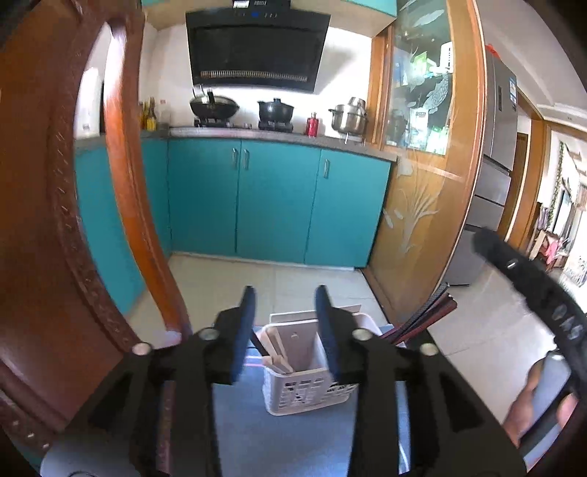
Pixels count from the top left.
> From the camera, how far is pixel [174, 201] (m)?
Roughly 1.223 m
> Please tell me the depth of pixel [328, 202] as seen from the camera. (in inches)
Roughly 50.6 in
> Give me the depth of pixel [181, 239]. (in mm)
Roughly 1333 mm
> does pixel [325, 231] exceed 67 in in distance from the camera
No
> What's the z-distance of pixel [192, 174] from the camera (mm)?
Roughly 1169 mm
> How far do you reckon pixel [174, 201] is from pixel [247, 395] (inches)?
Roughly 47.3 in
